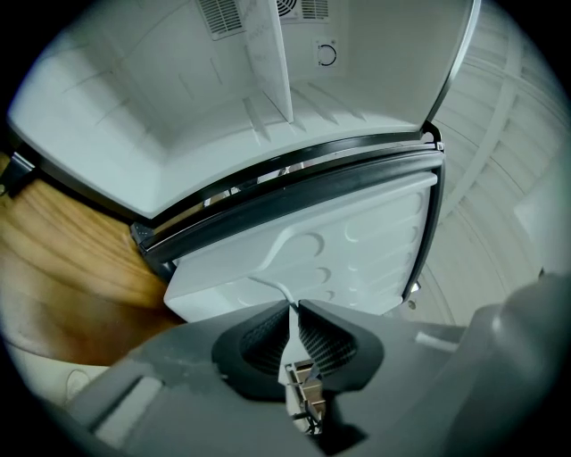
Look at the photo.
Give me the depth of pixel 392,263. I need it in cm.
21.6 centimeters from the camera.

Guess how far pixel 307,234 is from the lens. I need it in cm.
About 15.5 centimeters.

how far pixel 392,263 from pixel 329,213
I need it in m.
I'd say 0.195 meters.

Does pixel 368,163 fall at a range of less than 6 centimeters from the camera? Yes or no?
No.

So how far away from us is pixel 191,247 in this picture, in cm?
That's 13.0 centimeters.

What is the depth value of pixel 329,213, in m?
Maybe 0.125 meters.

